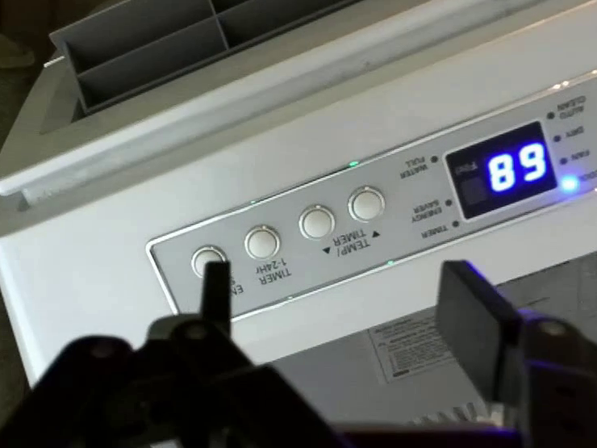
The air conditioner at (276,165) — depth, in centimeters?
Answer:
25.8 cm
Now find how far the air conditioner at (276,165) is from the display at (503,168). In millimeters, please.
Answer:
96 mm
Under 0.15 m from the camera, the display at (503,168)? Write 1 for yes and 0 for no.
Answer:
0
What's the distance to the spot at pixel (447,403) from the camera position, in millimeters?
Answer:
357 mm
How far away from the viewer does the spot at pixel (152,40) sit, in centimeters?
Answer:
30.7 cm
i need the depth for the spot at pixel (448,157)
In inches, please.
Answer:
10.3 in
